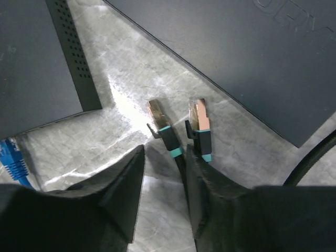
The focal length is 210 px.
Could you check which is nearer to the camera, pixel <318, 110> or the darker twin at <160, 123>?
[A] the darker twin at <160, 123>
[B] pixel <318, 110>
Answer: [B]
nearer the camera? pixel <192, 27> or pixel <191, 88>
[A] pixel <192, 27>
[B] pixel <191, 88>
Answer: [A]
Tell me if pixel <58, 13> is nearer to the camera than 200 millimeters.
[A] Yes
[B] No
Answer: [A]
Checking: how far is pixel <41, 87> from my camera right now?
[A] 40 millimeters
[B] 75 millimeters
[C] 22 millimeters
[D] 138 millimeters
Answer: [D]
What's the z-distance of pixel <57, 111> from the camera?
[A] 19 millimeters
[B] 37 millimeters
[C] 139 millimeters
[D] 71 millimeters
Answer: [C]
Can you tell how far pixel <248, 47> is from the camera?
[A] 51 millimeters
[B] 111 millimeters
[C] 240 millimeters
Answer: [B]
